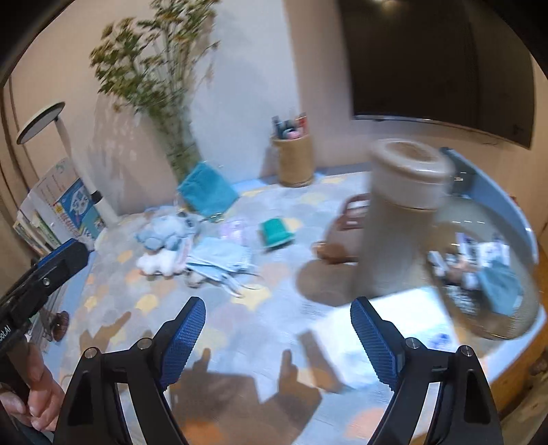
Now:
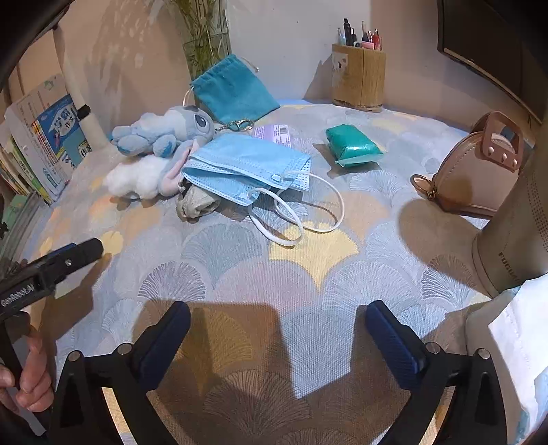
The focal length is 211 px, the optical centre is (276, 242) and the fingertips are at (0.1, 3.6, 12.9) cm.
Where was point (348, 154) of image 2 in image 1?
[272, 241]
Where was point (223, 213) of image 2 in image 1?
[209, 282]
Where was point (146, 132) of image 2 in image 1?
[160, 235]
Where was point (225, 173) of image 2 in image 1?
[207, 264]
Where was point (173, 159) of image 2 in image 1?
[178, 251]
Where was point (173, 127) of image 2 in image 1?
[174, 230]
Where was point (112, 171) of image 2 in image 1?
[142, 258]
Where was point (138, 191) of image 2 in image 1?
[162, 271]
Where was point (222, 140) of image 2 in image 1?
[204, 243]
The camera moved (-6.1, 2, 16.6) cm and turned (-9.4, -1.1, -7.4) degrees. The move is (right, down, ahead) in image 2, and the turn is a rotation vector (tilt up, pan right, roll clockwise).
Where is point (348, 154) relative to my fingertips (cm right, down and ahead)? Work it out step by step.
Match in image 1: (272, 241)
Lens distortion: too large to triangulate
Depth ≈ 16.4 cm
Right of the camera ≈ 6.2 cm
Down from the camera ≈ -7.6 cm
From the fingertips = (right, down, depth) - fingertips = (6.2, -7.6, 16.4) - (0.1, 3.6, 12.9) = (6.1, -11.2, 3.5) cm
Between the fingers? no
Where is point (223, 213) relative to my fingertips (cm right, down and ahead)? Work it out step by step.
Match in image 1: (209, 282)
Lens distortion: too large to triangulate
Depth ≈ 16.1 cm
Right of the camera = (x - centre x) × depth / focal length = (223 - 276) × 16.1 / 211 = -4.0 cm
Down from the camera = (y - centre y) × depth / focal length = (213 - 242) × 16.1 / 211 = -2.2 cm
From the fingertips = (right, down, depth) - fingertips = (-4.0, -2.2, 16.1) - (0.1, 3.6, 12.9) = (-4.1, -5.8, 3.2) cm
Between the fingers? no
